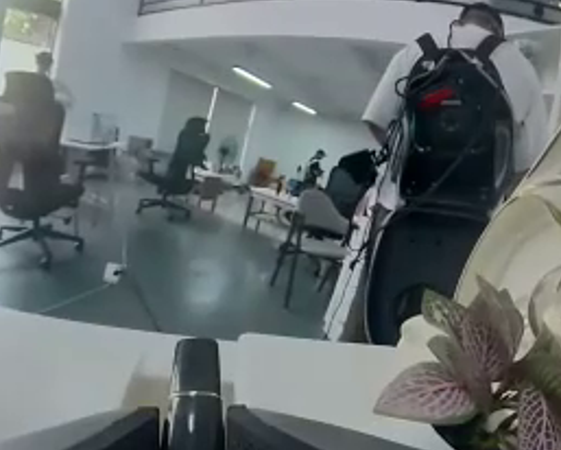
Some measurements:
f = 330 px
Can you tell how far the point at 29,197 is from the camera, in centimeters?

~150.0 centimeters.

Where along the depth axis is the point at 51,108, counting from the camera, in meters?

~1.400 meters.

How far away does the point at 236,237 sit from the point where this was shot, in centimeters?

~358.8 centimeters.

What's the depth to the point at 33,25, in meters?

~3.334 meters.

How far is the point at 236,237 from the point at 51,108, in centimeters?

~242.1 centimeters.

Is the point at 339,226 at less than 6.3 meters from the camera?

Yes.

